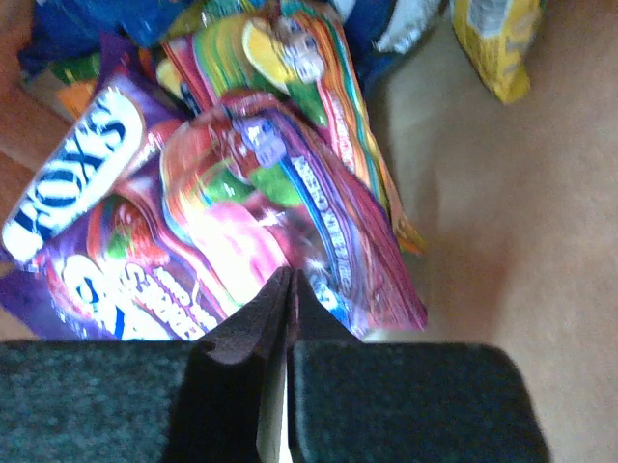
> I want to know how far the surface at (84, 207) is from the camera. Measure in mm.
194 millimeters
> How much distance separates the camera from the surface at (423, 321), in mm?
154 millimeters
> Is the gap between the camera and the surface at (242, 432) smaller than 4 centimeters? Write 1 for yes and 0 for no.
0
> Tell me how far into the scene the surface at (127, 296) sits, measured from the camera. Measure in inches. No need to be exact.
7 inches
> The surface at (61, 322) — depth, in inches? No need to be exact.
8 inches
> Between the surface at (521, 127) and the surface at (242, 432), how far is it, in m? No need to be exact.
0.17 meters
